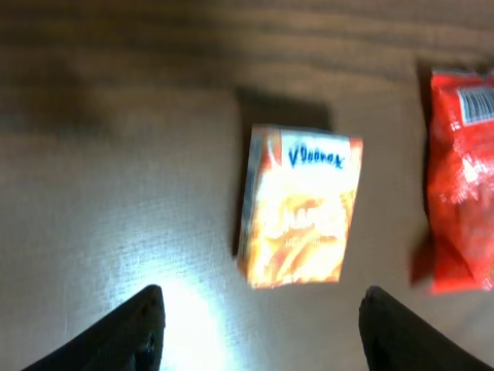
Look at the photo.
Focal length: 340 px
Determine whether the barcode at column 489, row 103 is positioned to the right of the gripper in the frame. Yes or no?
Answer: Yes.
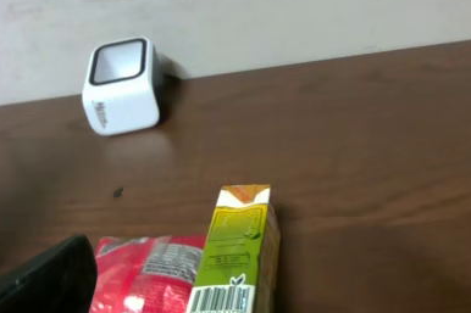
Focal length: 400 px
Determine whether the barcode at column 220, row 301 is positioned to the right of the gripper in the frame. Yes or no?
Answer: No.
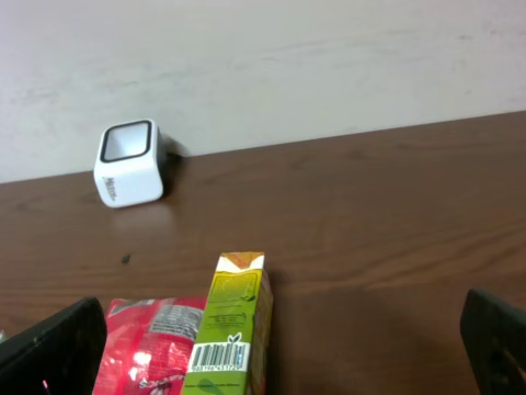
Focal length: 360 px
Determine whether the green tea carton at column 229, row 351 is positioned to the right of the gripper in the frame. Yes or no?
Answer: No.
